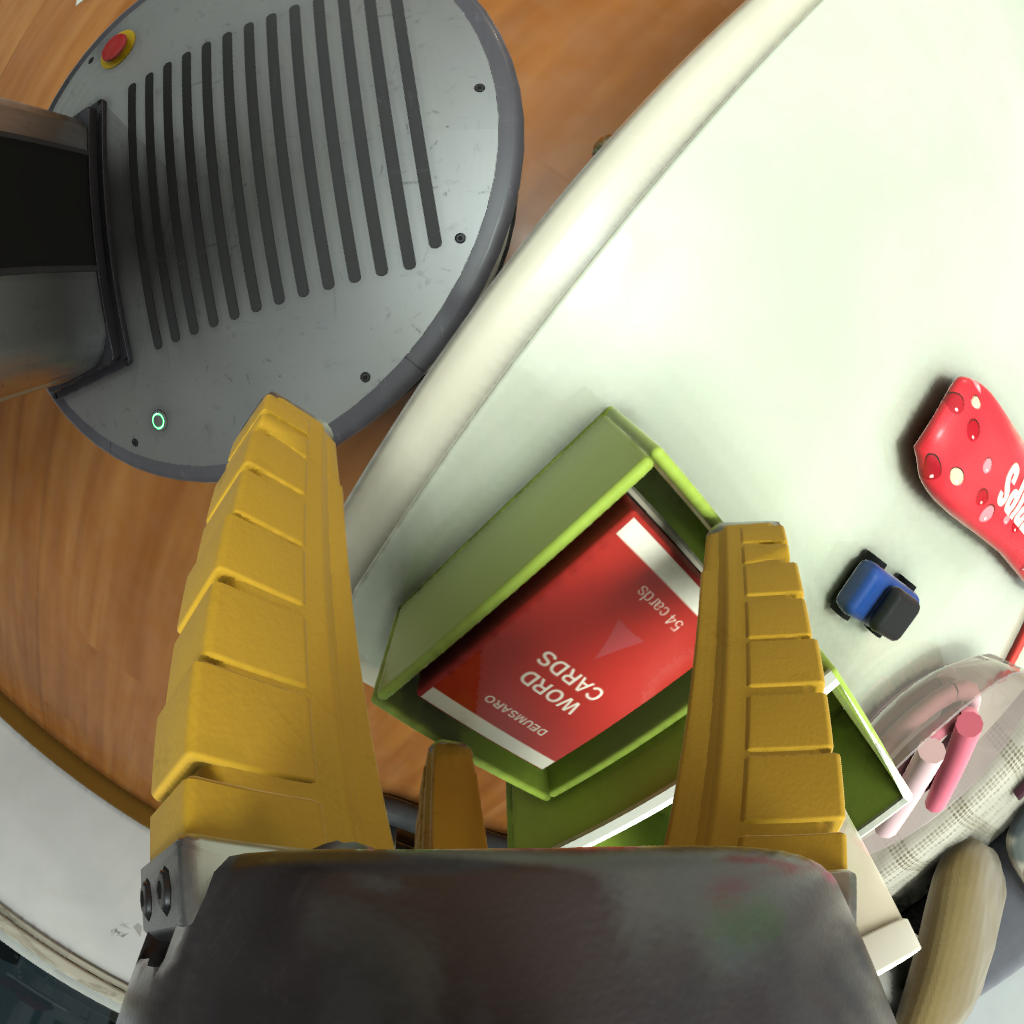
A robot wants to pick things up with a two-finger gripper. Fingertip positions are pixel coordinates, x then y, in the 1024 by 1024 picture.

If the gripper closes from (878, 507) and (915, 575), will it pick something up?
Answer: No

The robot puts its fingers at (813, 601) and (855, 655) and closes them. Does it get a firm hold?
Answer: No

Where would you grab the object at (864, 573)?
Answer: [[849, 630], [913, 569]]

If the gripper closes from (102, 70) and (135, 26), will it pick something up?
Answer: Yes

